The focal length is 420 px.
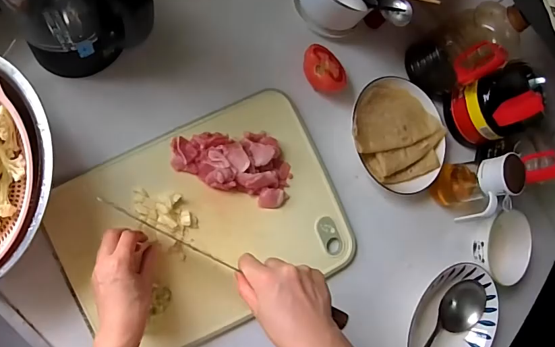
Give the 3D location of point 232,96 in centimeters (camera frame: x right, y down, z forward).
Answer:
(-6.2, -10.9, 58.4)

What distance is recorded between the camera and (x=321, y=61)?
588 millimetres

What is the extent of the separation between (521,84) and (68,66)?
667 millimetres

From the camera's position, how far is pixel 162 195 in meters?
0.536

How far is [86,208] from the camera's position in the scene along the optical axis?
0.510m

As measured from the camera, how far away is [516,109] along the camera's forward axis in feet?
1.867

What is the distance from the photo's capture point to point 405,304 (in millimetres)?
661

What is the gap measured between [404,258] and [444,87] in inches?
10.96

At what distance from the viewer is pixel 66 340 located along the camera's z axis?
0.501m

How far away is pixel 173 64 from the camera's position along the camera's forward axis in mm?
564

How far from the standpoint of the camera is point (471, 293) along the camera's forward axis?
2.088ft

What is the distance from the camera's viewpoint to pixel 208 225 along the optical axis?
554mm

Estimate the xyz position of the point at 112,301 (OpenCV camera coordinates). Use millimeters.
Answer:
(-177, 142, 417)

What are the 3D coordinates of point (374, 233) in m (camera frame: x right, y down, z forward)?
(0.157, 0.090, 0.643)
